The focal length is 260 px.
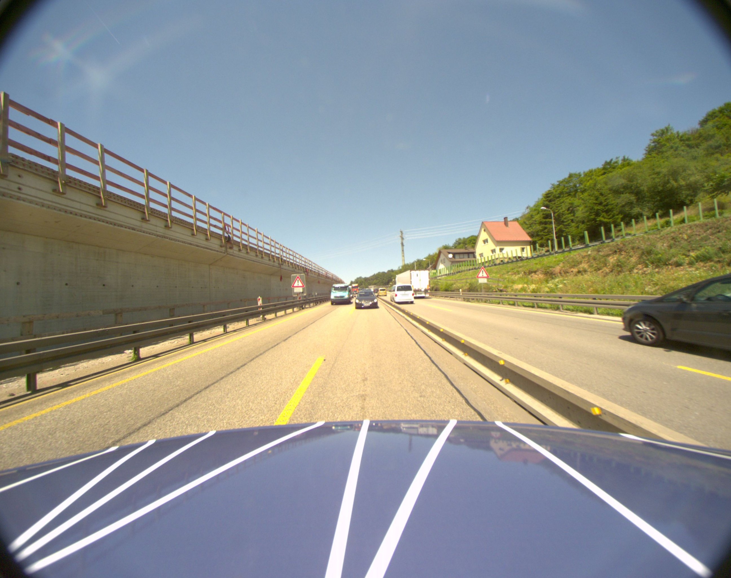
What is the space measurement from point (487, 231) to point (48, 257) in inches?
2374

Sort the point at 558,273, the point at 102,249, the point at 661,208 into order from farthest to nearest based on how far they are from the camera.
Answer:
the point at 661,208 → the point at 558,273 → the point at 102,249

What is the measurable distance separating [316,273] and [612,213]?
1836 inches

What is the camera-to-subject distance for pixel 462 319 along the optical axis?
12951 millimetres

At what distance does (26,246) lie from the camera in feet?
23.3

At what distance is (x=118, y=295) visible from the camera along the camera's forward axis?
380 inches

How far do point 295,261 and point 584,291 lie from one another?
86.3ft

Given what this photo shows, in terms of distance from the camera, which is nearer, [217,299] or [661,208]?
[217,299]

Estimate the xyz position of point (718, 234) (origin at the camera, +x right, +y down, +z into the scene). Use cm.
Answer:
(1938, -313, 1414)

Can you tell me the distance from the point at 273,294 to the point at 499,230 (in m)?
48.5

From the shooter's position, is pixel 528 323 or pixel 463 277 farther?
pixel 463 277

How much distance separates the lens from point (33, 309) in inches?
283

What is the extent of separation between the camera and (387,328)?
35.6 ft

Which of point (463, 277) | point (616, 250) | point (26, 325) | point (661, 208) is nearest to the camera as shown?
point (26, 325)

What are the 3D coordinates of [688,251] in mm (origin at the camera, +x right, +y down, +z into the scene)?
(18179, -2258, 14510)

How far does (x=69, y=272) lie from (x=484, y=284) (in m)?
28.1

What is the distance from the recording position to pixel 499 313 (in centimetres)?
1458

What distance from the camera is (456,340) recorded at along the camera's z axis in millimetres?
5678

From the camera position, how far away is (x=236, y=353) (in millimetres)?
7245

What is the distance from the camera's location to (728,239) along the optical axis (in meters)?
13.3

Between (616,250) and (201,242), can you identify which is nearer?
(201,242)

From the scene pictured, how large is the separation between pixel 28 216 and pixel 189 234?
579 centimetres

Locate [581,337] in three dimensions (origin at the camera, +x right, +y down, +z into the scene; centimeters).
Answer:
(651, 138, 780)
